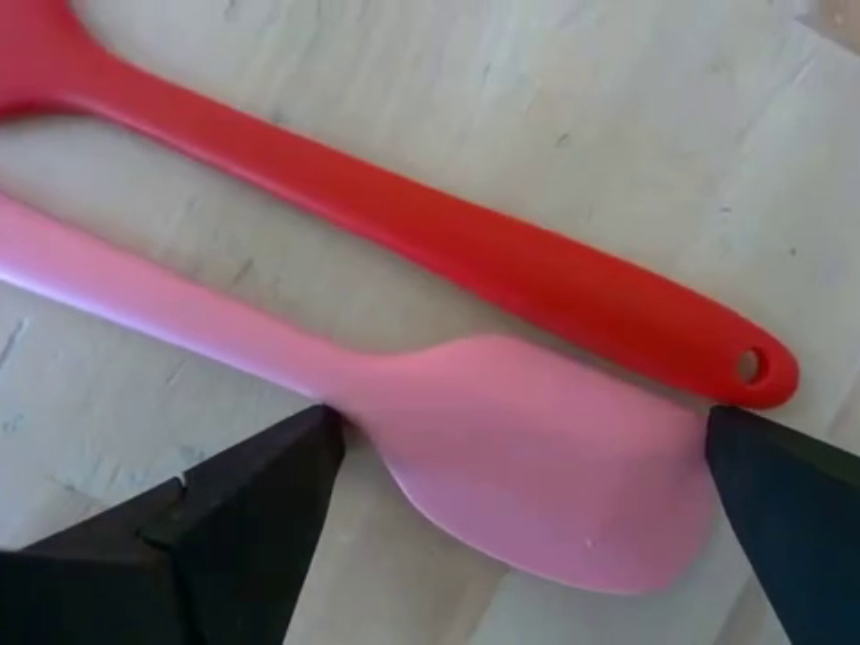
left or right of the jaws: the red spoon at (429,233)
left

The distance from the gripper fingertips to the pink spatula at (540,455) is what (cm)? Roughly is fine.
2

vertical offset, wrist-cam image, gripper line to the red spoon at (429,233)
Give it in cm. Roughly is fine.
4 up

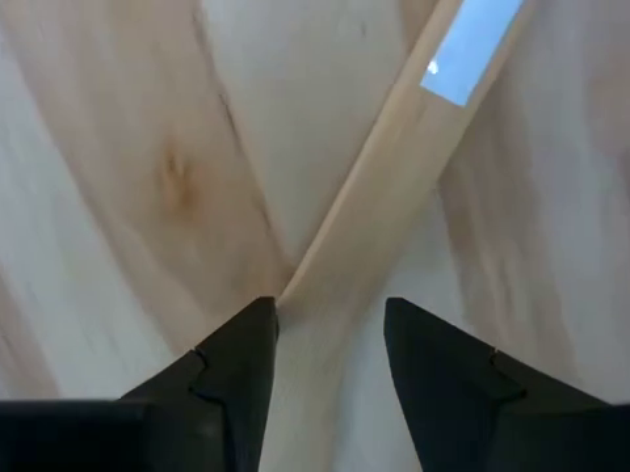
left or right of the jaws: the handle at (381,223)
right

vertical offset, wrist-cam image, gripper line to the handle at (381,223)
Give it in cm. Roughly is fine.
2 up

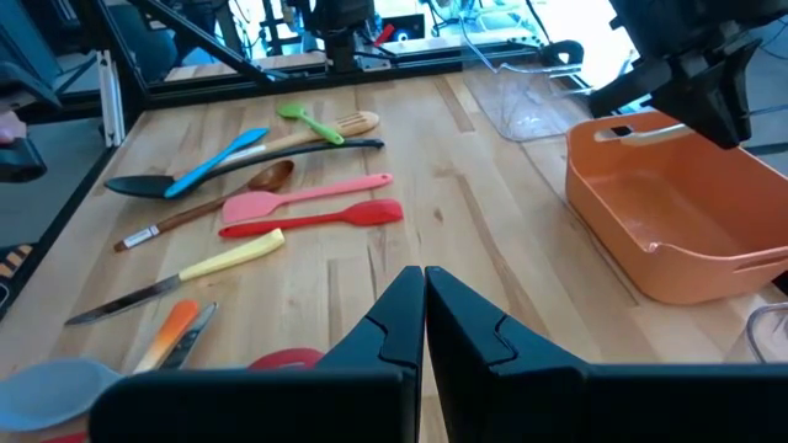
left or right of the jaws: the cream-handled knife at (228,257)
left

